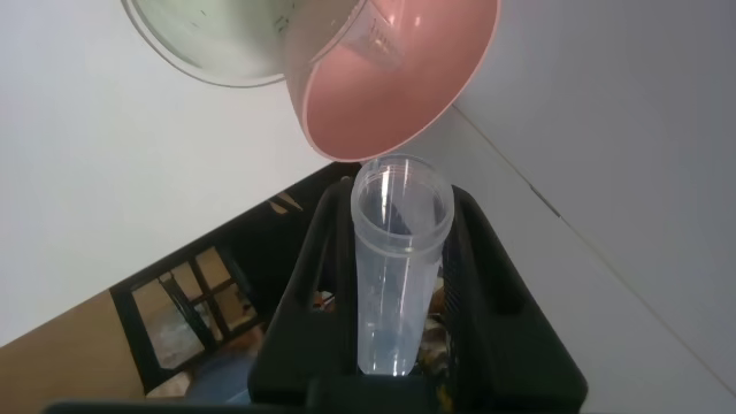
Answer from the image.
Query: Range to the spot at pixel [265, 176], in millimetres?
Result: 364 mm
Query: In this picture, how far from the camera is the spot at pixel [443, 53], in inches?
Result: 11.2 in
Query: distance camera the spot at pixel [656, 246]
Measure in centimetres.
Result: 30.2 cm
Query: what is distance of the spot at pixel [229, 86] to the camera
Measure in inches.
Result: 10.2 in
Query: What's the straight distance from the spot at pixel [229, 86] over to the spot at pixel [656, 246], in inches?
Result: 13.9 in
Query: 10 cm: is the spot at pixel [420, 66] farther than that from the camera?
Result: yes
